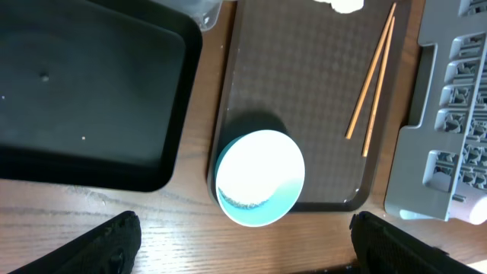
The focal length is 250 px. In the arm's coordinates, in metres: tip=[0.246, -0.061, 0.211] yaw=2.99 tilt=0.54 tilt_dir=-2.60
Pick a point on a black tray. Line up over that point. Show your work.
Black tray: at (303, 46)
Going straight down, the gripper lands at: (167, 146)
Offset right in the image: about 0.188 m
Offset up in the image: about 0.131 m
Image right, in the arm's axes = (cos(yaw), sin(yaw)) = (cos(2.99), sin(2.99)) = (-0.989, 0.151)
Image up, in the arm's axes = (-sin(yaw), cos(yaw)) = (-0.151, -0.989)
Move = offset right * image right + offset up * image up = 0.188 * (-0.989, 0.151) + 0.131 * (-0.151, -0.989) = (-0.206, -0.101) m
New position = tip + move = (0.246, -0.061) + (-0.206, -0.101) = (0.040, -0.162) m
Distance to move = sqrt((-0.206)^2 + (-0.101)^2) = 0.229 m
Already lined up (within 0.02 m)? 0.229 >= 0.02, so no
